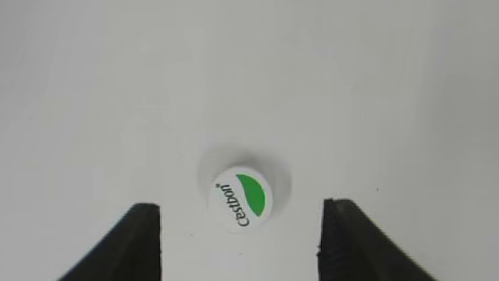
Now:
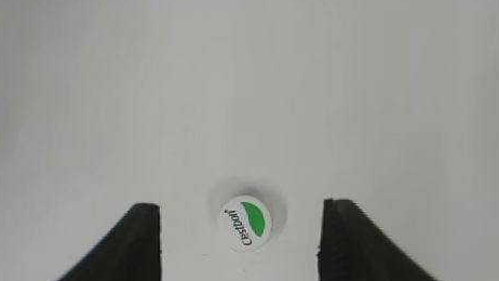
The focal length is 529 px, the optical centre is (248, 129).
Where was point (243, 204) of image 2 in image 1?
[238, 177]
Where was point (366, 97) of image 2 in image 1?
[389, 45]
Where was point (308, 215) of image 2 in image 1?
[316, 189]
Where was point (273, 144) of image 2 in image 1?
[275, 103]
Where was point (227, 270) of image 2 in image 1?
[219, 254]
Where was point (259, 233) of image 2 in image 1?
[258, 212]
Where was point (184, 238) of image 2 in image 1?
[167, 216]
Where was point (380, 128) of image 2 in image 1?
[406, 82]
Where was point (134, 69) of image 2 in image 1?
[102, 10]
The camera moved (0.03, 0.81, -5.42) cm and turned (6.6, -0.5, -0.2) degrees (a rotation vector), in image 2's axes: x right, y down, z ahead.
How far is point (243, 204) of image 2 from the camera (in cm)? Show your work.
Match in image 1: (238, 177)
Lens distortion: small
Without the rotation = (238, 177) rotated by (-6.6, 0.5, 0.2) degrees = (242, 239)
Shift in y = 239 − 204 = 35 px
Pixels from centre = 239 − 129 = 110 px
Depth = (focal length × move down − pixels from centre × move ahead) / shift = (529 × 0.81 − 110 × (-5.42)) / 35 = (428.49 − (-596.2)) / 35 = 1024.69 / 35 = 29.3 cm
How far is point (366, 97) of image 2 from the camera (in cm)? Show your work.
Match in image 1: (389, 45)
Lens distortion: small
Without the rotation = (389, 45) rotated by (-6.6, 0.5, 0.2) degrees = (392, 107)
Shift in x = 392 − 366 = 26 px
Pixels from centre = 392 − 248 = 144 px
Depth = (focal length × move right − pixels from centre × move ahead) / shift = (529 × 0.03 − 144 × (-5.42)) / 26 = (15.87 − (-780.48)) / 26 = 796.35 / 26 = 30.6 cm
